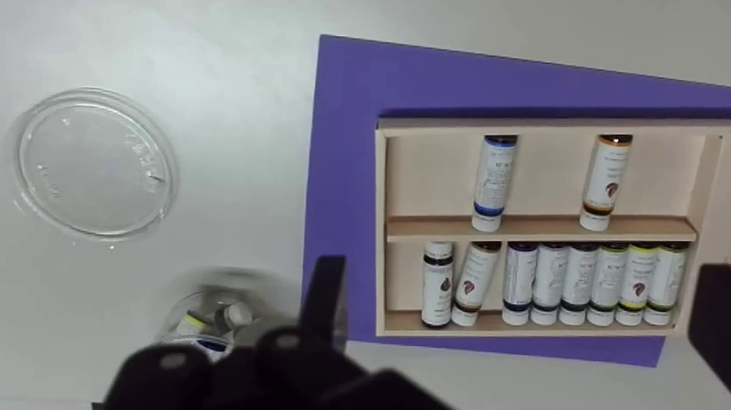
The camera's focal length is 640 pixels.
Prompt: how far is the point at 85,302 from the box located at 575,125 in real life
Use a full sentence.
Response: Between the box located at 575,125 and the point at 85,302, the distance is 0.418 m.

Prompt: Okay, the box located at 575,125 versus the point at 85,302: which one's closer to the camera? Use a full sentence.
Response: Depth-wise, of the box located at 575,125 and the point at 85,302, the nearer is the box located at 575,125.

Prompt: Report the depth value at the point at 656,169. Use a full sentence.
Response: Measured from the camera, the point at 656,169 is 0.489 m away.

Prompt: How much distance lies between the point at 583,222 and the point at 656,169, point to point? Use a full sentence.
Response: The point at 583,222 and the point at 656,169 are 0.071 m apart.

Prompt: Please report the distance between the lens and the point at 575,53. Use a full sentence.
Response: The estimated depth of the point at 575,53 from the camera is 0.455 m.

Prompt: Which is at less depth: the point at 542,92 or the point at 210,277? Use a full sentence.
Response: Of the point at 542,92 and the point at 210,277, the lower depth value goes to the point at 542,92.

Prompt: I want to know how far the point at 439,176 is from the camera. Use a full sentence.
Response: The point at 439,176 appears at a camera distance of 0.492 m.

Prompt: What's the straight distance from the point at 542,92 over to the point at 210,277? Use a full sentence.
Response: The point at 210,277 lies at a distance from the point at 542,92 of about 0.303 m.

